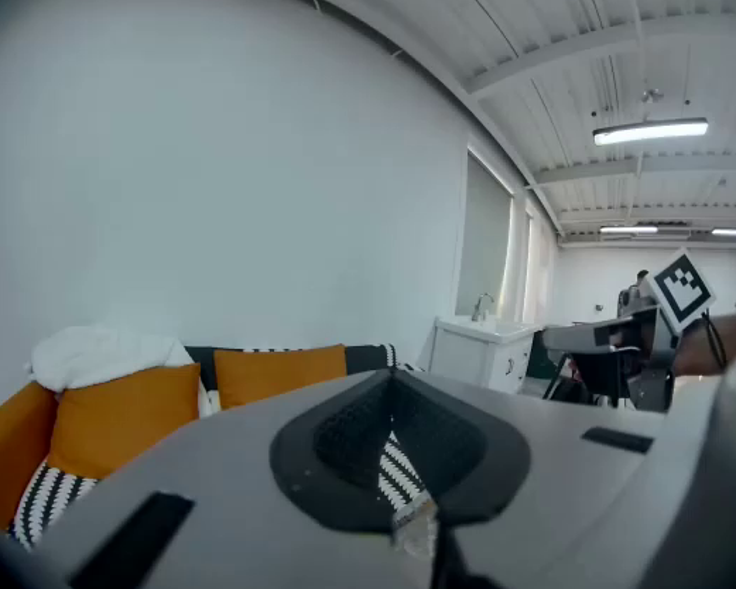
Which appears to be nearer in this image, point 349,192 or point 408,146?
point 349,192

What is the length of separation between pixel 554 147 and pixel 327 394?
133.28 inches

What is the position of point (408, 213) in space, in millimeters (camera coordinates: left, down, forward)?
(-258, -511, 1274)

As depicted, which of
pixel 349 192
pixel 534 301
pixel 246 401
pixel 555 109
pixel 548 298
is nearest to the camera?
pixel 246 401

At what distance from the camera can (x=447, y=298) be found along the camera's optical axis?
1.584 m

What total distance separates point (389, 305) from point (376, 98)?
132.7cm

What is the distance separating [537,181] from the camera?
2335 millimetres

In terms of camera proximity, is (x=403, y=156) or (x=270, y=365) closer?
(x=270, y=365)

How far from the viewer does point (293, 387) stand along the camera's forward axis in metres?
0.758

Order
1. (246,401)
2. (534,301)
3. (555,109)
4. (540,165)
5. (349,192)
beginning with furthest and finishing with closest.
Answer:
(534,301), (540,165), (555,109), (349,192), (246,401)

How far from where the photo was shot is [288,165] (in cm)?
84.7

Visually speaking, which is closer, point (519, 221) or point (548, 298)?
point (519, 221)

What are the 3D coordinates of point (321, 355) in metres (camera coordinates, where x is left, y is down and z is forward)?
(0.202, 0.264, 0.914)

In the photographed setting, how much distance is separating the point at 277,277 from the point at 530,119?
281.5cm

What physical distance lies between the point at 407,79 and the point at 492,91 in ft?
2.477

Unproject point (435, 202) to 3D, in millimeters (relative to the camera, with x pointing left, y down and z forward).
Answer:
(-489, -661, 1402)

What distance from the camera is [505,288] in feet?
8.841

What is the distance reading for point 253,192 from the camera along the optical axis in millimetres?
791

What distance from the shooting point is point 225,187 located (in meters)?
0.724

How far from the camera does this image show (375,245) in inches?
45.77

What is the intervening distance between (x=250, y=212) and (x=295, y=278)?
1.144ft

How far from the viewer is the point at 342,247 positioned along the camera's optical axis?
3.462 ft

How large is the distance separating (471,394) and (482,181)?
2716 mm
